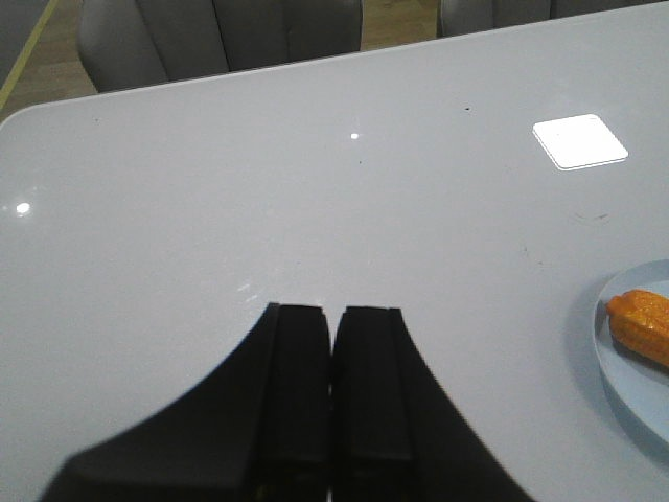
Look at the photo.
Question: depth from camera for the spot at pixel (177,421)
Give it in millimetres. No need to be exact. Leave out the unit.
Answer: 74

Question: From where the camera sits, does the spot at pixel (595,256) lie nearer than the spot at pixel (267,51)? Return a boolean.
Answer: True

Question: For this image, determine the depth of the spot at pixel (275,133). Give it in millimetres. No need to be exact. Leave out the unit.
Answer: 669

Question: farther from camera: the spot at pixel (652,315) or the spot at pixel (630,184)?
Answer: spot at pixel (630,184)

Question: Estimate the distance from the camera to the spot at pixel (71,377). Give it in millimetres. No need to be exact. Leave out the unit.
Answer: 447

